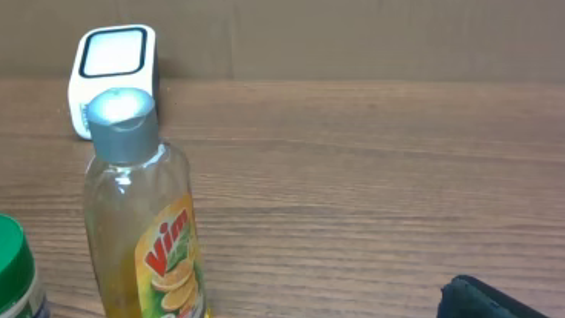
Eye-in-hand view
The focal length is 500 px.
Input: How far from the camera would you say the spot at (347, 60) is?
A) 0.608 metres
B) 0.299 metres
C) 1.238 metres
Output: A
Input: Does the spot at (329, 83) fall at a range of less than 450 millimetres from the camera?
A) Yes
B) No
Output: B
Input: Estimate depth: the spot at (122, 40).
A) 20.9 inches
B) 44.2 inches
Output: A
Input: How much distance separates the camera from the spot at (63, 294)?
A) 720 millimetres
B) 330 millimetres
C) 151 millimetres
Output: B
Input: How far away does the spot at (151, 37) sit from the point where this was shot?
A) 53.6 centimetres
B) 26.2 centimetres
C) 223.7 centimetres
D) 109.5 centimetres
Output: A
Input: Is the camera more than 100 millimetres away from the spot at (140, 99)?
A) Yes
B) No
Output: A
